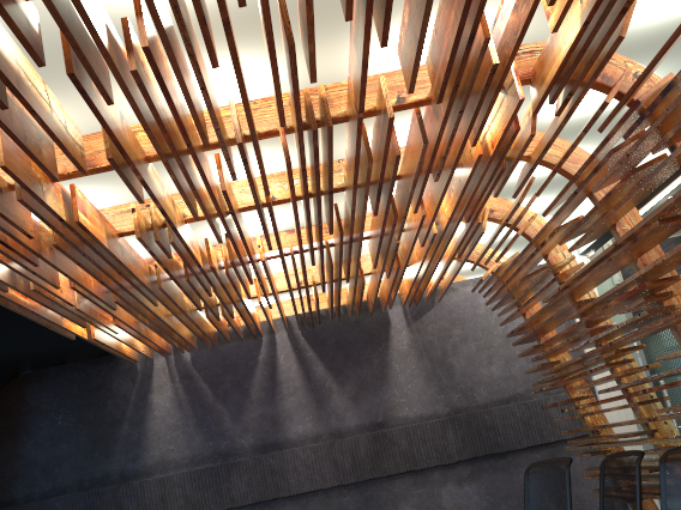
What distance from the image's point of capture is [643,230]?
18.6 feet

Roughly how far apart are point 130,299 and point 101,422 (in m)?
3.74

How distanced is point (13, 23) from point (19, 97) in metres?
0.57

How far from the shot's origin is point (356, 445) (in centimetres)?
1102

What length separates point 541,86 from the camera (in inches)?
195

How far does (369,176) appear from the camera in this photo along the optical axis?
5646 millimetres

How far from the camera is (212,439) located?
11038 mm

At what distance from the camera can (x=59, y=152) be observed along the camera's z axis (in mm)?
5064

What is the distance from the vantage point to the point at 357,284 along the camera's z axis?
9.82m

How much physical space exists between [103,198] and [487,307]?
5277 mm

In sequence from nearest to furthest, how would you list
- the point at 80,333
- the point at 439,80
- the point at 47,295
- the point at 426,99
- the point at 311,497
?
the point at 439,80
the point at 426,99
the point at 47,295
the point at 80,333
the point at 311,497

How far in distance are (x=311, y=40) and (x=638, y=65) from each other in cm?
218

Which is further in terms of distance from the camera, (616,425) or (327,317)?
(327,317)

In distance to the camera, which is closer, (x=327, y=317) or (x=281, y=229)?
(x=281, y=229)

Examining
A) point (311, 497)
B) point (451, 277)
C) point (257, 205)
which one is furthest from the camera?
point (311, 497)

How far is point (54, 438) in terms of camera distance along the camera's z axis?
11.0 metres

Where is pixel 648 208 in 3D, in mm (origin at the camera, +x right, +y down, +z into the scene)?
(2607, -404, 9150)

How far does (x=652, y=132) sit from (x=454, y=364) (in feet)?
21.6

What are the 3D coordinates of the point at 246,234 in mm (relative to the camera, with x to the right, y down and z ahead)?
(-614, -138, 6834)

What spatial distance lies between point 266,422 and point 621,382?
4.32 m

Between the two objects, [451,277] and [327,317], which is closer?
[451,277]

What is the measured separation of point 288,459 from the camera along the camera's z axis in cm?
1099

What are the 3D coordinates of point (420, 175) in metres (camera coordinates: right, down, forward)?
(0.46, -0.47, 6.12)
